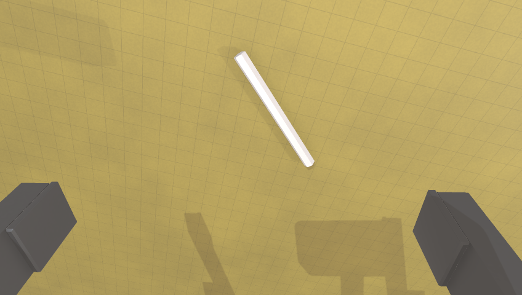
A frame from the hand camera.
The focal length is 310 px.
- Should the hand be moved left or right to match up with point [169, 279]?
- Left.
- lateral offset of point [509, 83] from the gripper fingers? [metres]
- Right by 0.11 metres.
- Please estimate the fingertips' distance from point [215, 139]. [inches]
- ~3 inches.
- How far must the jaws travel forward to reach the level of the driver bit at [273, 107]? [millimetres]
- ~63 millimetres.
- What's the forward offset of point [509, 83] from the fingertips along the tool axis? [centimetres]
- ~7 centimetres.
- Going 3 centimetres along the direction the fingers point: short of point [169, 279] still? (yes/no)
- Yes.
